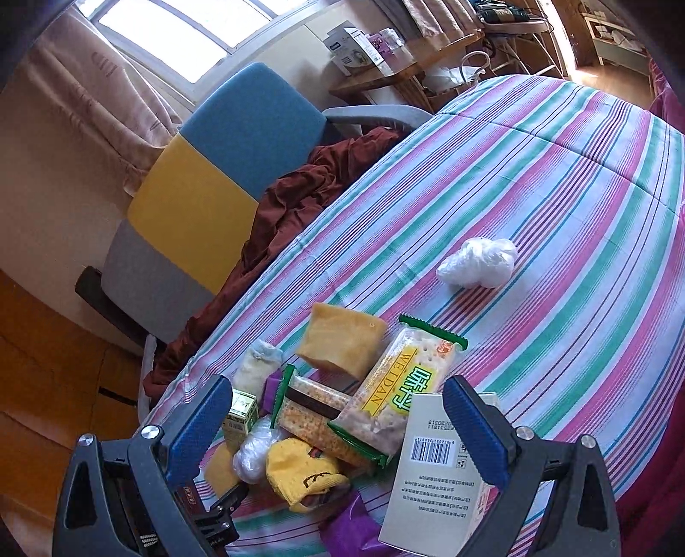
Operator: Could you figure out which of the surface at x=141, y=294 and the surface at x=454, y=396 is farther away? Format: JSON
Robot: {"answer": "surface at x=141, y=294"}
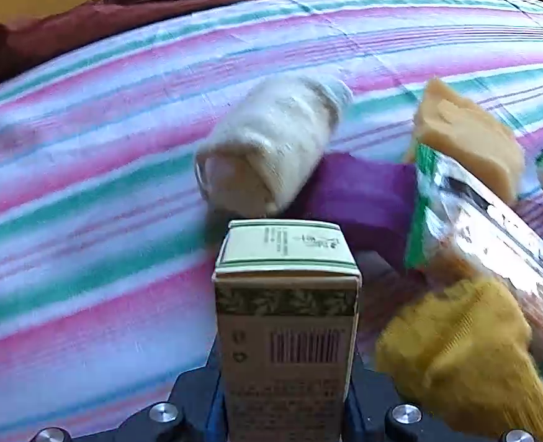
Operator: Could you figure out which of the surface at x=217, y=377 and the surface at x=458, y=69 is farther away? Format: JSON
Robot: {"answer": "surface at x=458, y=69"}
